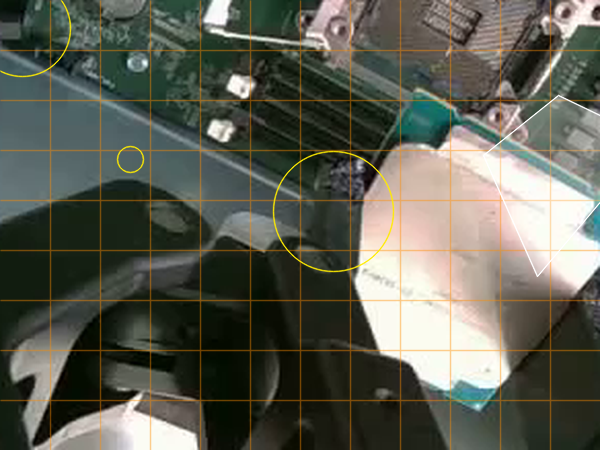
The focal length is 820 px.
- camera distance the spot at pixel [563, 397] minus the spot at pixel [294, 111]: -7.9 in
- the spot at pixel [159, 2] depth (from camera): 12.8 in
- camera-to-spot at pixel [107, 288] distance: 3.7 in
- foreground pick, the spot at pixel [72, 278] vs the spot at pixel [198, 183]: the spot at pixel [72, 278]
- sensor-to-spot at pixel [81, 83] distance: 13.5 in
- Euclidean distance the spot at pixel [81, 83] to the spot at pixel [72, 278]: 10.5 in
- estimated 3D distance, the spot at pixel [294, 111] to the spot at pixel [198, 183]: 1.9 in
